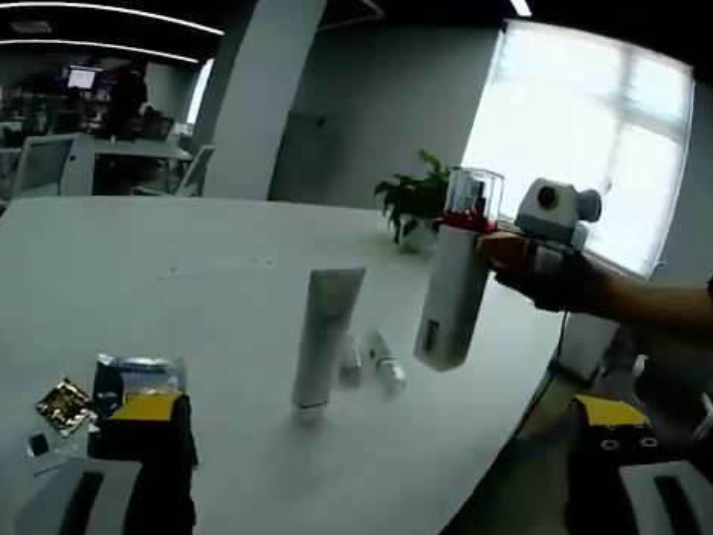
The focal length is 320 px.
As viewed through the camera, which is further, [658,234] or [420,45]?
[420,45]

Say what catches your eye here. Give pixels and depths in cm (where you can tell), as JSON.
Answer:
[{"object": "white table", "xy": [70, 278]}, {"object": "pump bottle", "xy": [451, 292], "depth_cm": 24.0}, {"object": "standing tube", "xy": [322, 338], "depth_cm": 28.7}]

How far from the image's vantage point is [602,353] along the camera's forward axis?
1.843m

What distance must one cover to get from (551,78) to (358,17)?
2.479 m

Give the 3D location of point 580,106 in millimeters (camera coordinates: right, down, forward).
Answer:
(1719, -1250, 1828)

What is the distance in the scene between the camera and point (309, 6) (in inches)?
96.98

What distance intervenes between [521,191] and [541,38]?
4.731ft

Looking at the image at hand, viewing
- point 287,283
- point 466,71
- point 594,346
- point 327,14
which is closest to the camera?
point 287,283

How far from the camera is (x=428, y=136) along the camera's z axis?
107.19 inches

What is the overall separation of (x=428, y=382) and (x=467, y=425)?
0.096m

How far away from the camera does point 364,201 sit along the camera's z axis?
10.662ft

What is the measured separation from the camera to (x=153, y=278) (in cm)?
50.6

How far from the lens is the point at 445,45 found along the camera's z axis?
2.508 metres

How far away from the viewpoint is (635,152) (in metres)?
1.588

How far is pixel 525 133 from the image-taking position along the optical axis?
2.179m

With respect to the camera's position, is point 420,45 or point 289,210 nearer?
point 289,210

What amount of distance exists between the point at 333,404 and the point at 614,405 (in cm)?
33.7

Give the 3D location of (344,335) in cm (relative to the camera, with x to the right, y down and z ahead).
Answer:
(-1.2, 6.5, 30.6)
